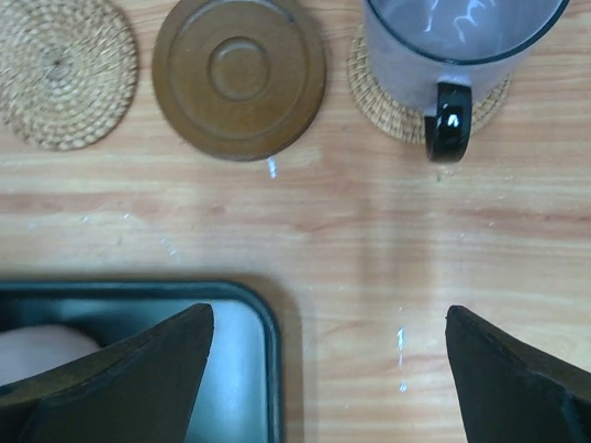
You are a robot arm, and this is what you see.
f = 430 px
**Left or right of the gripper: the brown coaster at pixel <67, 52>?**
Left.

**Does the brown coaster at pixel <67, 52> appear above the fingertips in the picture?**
Yes.

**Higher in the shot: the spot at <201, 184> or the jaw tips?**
The spot at <201, 184>.

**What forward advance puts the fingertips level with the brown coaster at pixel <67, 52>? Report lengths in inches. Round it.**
Around 8 inches.

